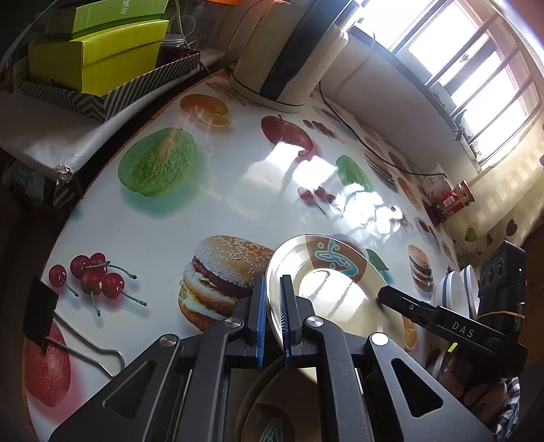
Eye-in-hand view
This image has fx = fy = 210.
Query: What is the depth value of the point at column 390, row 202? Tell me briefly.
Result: Depth: 325mm.
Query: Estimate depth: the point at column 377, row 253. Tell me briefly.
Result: Roughly 242mm from the viewpoint.
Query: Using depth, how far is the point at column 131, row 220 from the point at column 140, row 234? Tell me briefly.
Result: Somewhere around 15mm.
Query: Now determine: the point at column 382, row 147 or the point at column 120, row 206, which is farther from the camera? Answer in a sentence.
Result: The point at column 382, row 147 is further away.
